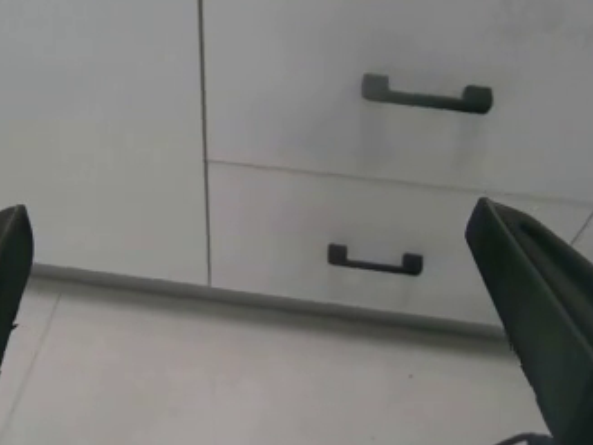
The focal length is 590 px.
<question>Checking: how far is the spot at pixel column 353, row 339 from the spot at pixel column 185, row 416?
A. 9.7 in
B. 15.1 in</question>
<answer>A</answer>
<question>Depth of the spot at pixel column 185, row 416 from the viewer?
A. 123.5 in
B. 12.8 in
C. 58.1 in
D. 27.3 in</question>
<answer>D</answer>
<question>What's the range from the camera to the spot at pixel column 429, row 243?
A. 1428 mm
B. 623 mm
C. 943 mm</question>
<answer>B</answer>
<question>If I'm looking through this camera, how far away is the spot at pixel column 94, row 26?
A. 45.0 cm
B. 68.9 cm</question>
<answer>A</answer>
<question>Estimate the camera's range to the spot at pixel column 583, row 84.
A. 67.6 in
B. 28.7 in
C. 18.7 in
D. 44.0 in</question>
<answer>C</answer>
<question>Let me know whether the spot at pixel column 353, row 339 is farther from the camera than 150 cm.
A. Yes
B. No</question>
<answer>B</answer>
